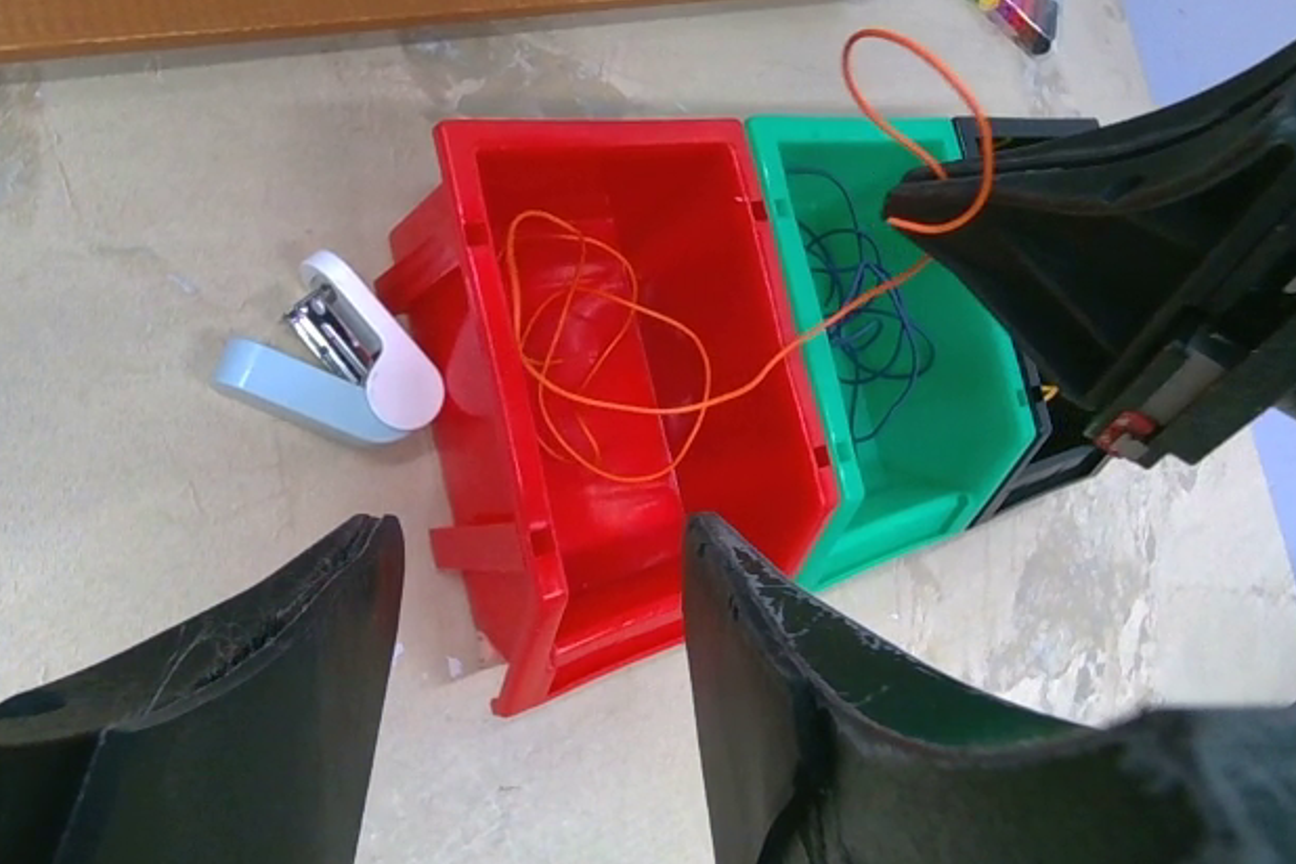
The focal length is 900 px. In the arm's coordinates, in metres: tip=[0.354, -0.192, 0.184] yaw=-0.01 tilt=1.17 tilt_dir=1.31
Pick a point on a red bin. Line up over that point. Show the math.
Red bin: at (586, 135)
Spot straight below the gripper: (292, 579)
Gap right in the picture ≈ 0.059 m
Gap up in the picture ≈ 0.136 m
Picture right, in the arm's axes = (cos(yaw), sin(yaw)) = (cos(-0.01), sin(-0.01)) = (1.000, -0.010)
Picture up, in the arm's axes = (-sin(yaw), cos(yaw)) = (0.010, 1.000)
Move = gap right × picture right + gap up × picture up = 0.059 × (1.000, -0.010) + 0.136 × (0.010, 1.000) = (0.060, 0.135) m
Goal = tip + move = (0.354, -0.192) + (0.060, 0.135) = (0.414, -0.057) m
Length of the move = √(0.060² + 0.135²) = 0.148 m
Lined up before moving (within 0.02 m)? 0.148 ≥ 0.02, so no
